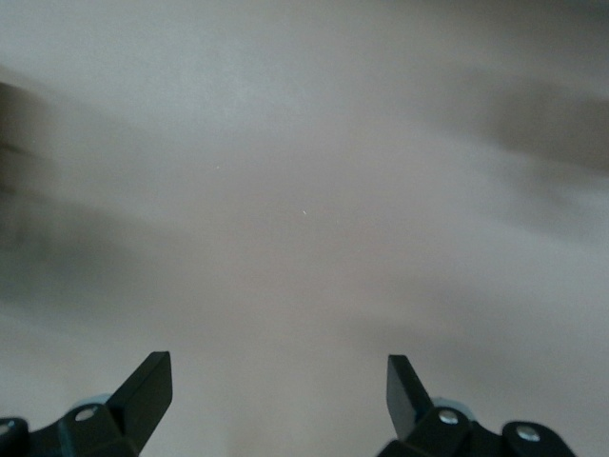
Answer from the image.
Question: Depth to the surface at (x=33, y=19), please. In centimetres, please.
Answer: 55.2 centimetres

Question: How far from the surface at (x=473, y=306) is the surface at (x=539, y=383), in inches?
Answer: 6.5 inches

